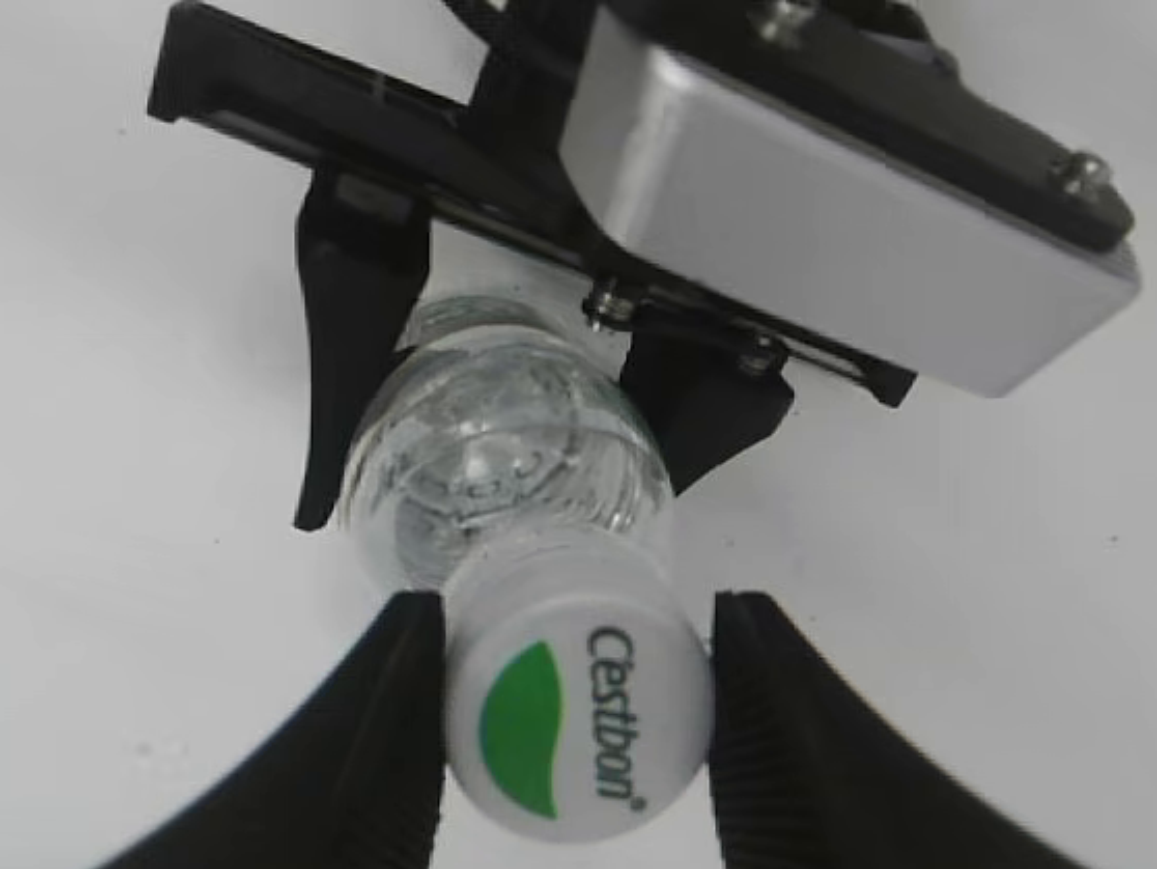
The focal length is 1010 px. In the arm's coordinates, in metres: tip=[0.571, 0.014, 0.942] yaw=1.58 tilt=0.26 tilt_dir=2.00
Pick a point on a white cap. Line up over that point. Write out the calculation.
White cap: at (573, 708)
Going straight down, the gripper lands at: (582, 673)
Error right in the image ~ -0.004 m
Error up in the image ~ 0.002 m
Image right, in the arm's axes = (cos(yaw), sin(yaw)) = (cos(1.58), sin(1.58)) = (-0.009, 1.000)
Image up, in the arm's axes = (-sin(yaw), cos(yaw)) = (-1.000, -0.009)
Move = error right * image right + error up * image up = -0.004 * (-0.009, 1.000) + 0.002 * (-1.000, -0.009) = (-0.002, -0.004) m
Goal = tip + move = (0.571, 0.014) + (-0.002, -0.004) = (0.569, 0.010) m
Distance to move = sqrt((-0.002)**2 + (-0.004)**2) = 0.004 m
Lined up to begin with (within 0.02 m)? 0.004 < 0.02, so yes
